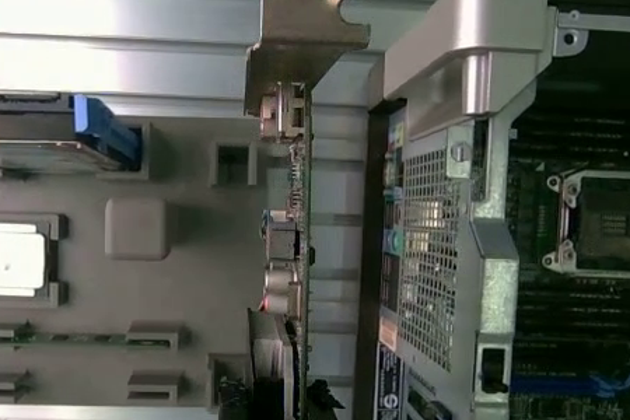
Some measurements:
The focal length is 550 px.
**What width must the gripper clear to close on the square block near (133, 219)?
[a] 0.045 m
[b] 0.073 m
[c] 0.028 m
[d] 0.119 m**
c

